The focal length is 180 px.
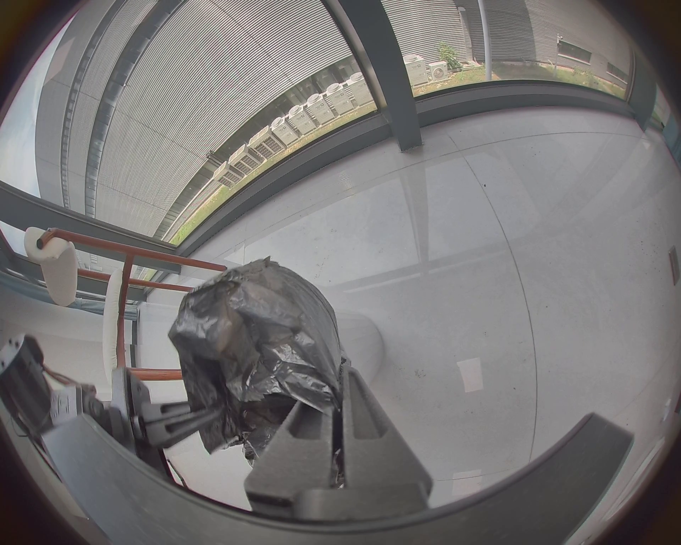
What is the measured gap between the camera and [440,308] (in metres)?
0.345

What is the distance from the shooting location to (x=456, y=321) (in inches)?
12.82

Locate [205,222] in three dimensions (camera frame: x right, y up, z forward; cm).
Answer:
(-70.3, 26.8, 81.7)

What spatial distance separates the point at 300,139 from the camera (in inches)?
21.06

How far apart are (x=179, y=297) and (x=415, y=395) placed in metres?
1.365

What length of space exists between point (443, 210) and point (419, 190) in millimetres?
82

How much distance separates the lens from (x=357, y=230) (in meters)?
0.466

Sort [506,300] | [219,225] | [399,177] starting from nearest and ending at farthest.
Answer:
[506,300]
[399,177]
[219,225]

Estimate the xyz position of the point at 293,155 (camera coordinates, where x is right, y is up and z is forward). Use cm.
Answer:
(-16.9, 42.7, 59.2)

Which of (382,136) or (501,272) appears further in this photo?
(382,136)

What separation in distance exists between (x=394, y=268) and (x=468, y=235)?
0.587 ft

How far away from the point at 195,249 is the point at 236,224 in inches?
17.32

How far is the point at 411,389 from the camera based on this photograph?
337 mm

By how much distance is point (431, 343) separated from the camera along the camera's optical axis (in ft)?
1.117

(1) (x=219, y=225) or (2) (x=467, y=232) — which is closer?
(2) (x=467, y=232)

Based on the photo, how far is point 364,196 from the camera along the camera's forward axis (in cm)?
47.6

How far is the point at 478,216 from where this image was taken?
0.335m

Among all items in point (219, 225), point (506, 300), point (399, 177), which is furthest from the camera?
point (219, 225)

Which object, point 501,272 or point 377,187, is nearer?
point 501,272

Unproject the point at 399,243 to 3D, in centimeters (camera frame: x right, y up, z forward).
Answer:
(13.7, 6.8, 41.0)

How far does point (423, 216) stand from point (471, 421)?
0.461 meters

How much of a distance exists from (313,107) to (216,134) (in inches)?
12.98

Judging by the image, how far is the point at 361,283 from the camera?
17.07 inches
